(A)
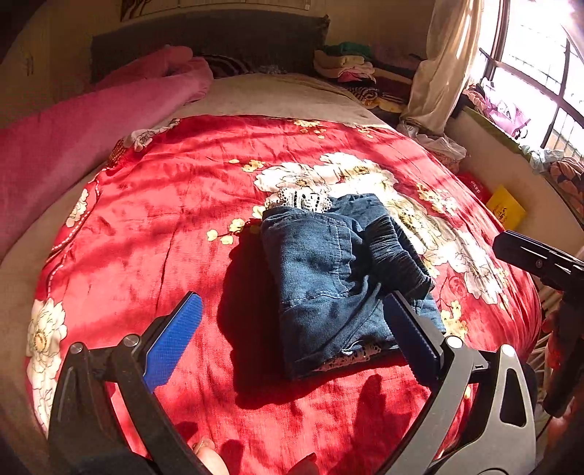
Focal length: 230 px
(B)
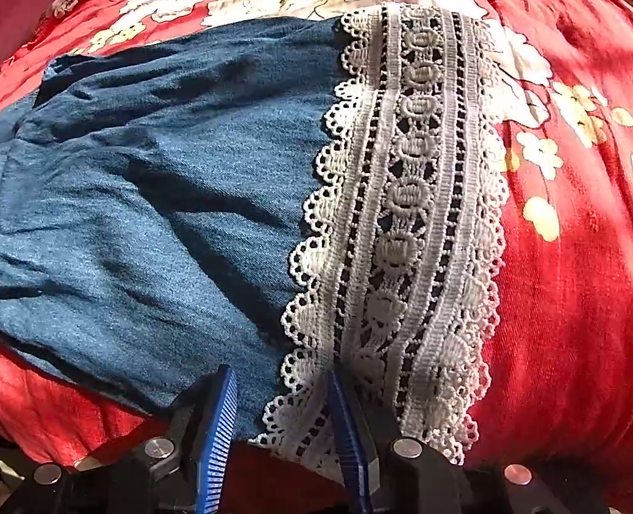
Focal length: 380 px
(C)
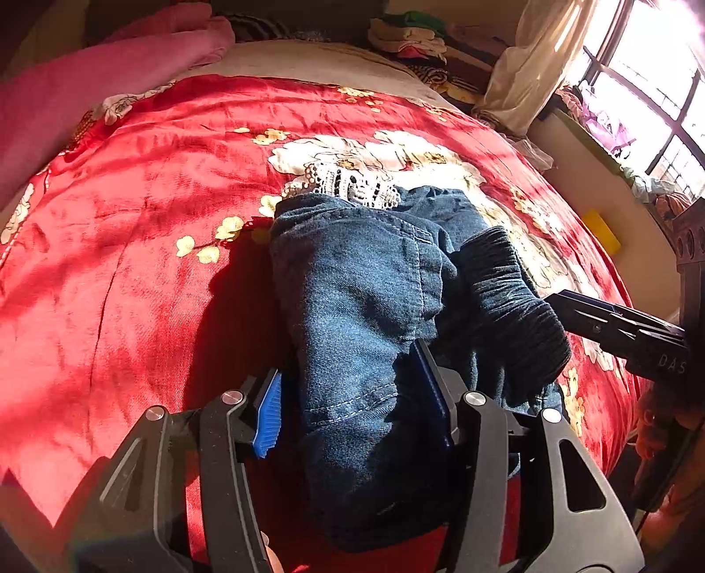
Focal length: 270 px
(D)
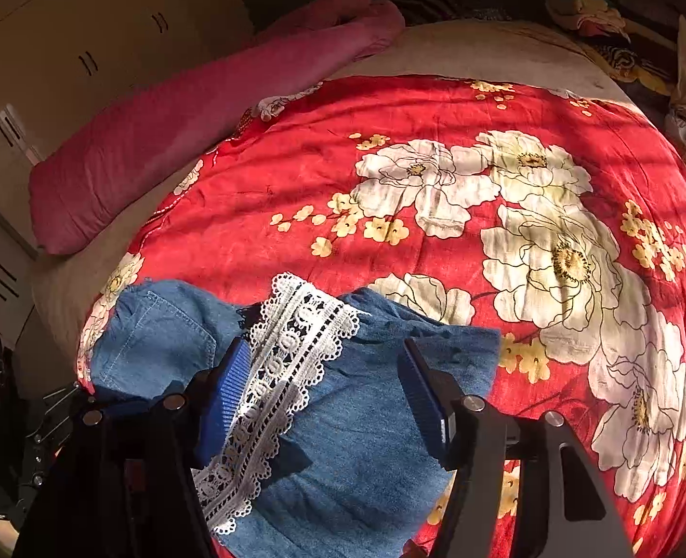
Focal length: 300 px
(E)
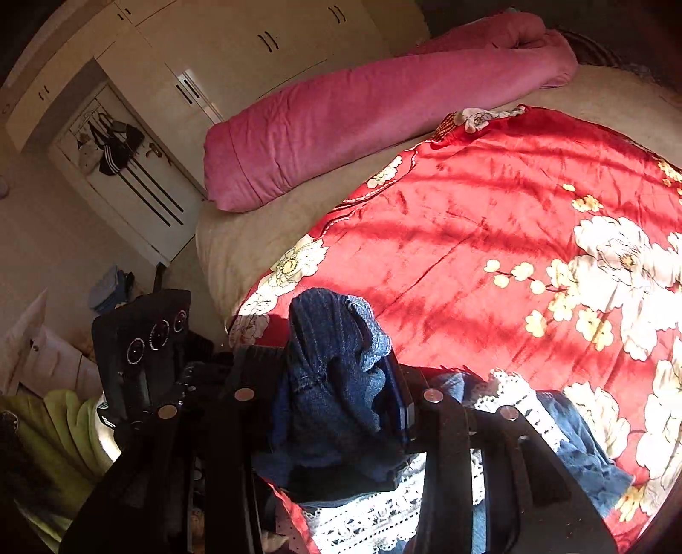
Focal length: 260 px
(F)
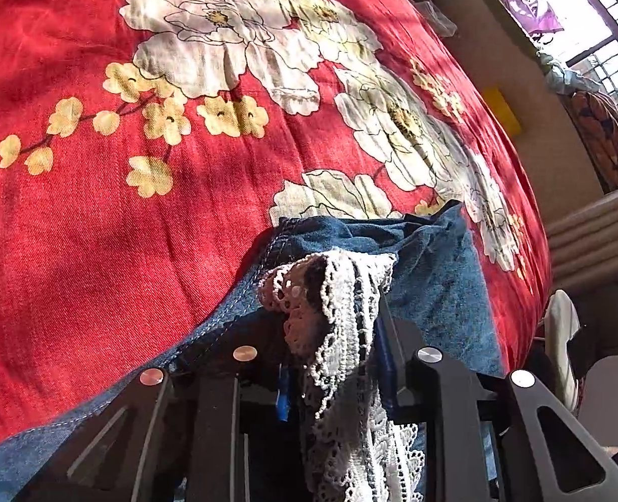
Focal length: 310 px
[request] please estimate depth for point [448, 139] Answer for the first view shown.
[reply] approx. 133.9 centimetres
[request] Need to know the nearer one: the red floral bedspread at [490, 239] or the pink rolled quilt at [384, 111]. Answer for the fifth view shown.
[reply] the red floral bedspread
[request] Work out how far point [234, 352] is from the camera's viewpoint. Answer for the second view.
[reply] approx. 12.2 centimetres
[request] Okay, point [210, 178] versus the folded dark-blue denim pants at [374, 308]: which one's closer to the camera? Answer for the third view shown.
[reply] the folded dark-blue denim pants at [374, 308]
